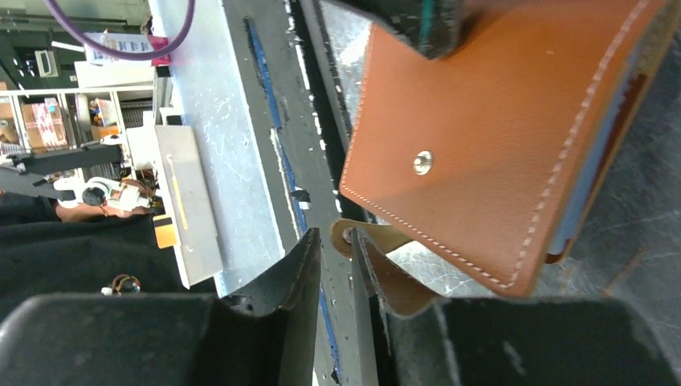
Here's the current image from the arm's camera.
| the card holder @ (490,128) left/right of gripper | right |
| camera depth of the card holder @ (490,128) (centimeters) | 9.7 |
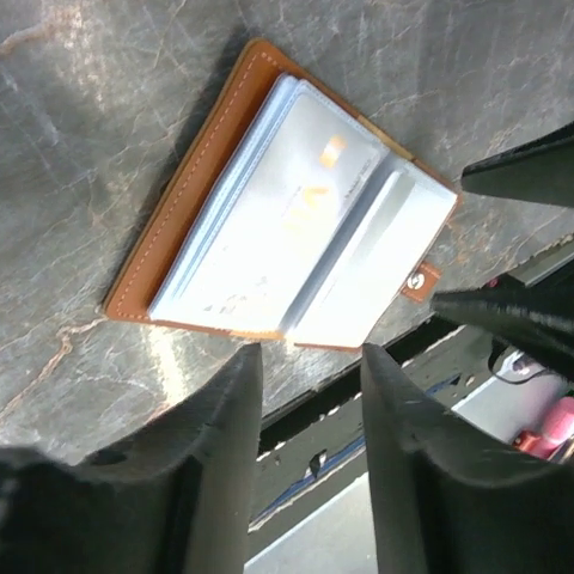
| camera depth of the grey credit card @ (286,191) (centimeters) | 18.8 |
